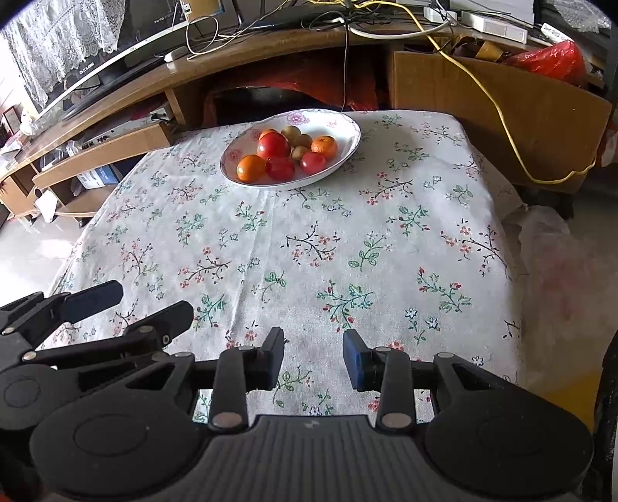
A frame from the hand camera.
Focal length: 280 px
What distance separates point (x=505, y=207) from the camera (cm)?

49.0

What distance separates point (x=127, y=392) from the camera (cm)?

5.8

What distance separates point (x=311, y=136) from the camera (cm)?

37.7

